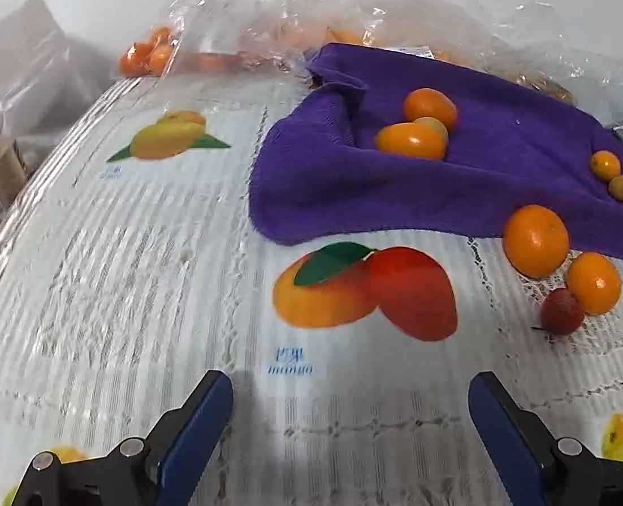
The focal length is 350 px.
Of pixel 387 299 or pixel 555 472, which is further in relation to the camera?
pixel 387 299

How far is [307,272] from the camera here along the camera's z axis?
15.6 centimetres

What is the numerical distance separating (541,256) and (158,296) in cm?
18.4

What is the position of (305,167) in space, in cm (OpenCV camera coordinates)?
(-0.3, -3.9, 15.5)

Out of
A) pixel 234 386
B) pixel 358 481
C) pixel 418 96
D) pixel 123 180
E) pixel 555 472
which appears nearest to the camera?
pixel 555 472

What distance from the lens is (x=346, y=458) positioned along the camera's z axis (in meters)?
0.104

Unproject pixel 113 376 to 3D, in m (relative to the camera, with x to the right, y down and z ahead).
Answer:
(-0.080, 0.046, 0.116)

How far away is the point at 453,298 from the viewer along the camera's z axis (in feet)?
0.497

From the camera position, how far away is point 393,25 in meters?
0.313

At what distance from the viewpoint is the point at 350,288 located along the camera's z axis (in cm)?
15.1

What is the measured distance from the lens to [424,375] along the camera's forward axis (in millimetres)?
126

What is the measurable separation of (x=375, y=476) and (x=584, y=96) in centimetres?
53.6

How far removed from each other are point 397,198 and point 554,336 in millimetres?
107

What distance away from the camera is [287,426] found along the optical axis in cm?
11.0

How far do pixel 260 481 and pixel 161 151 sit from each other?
7.98 inches

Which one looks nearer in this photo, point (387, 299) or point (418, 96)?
point (387, 299)

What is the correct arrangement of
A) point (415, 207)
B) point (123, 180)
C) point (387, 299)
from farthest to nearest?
point (123, 180)
point (415, 207)
point (387, 299)

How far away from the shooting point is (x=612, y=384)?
12.0cm

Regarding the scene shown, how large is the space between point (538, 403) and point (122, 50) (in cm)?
59.9

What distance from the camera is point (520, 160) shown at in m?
0.240

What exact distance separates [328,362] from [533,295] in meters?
0.116

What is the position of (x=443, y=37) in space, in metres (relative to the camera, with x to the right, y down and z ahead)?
(0.143, -0.256, 0.326)

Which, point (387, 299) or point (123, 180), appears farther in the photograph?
point (123, 180)
